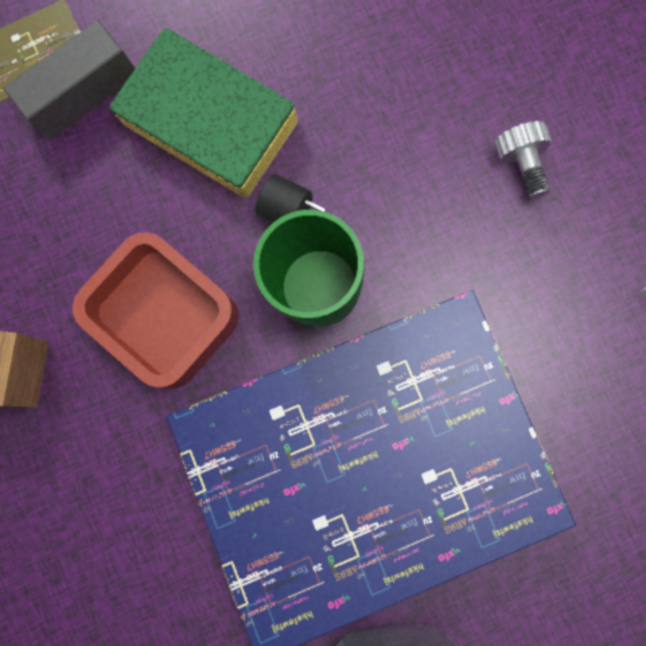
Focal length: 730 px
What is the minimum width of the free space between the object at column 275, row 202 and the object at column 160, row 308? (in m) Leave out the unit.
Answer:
0.056
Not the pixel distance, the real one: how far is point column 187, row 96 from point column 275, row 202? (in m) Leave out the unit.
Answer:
0.102
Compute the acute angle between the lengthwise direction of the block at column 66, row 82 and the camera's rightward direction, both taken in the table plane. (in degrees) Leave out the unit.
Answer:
38
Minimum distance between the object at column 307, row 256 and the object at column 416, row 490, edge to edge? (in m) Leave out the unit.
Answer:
0.016
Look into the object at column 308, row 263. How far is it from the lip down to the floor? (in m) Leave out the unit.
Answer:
0.078
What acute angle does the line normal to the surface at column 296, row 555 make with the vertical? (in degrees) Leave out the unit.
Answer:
0
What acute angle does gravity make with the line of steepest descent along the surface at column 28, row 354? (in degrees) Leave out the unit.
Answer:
0
